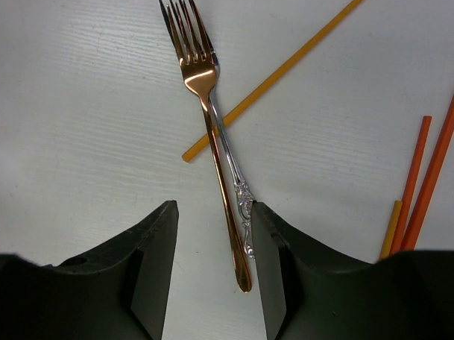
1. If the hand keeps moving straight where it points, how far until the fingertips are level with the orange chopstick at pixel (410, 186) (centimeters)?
4.4
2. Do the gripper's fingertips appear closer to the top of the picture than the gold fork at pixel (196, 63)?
No.
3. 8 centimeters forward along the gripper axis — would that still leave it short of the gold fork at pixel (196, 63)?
Yes.
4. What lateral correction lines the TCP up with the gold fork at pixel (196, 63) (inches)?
left by 0.5
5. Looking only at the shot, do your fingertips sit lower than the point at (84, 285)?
No.
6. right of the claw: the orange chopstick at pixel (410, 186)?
Yes.
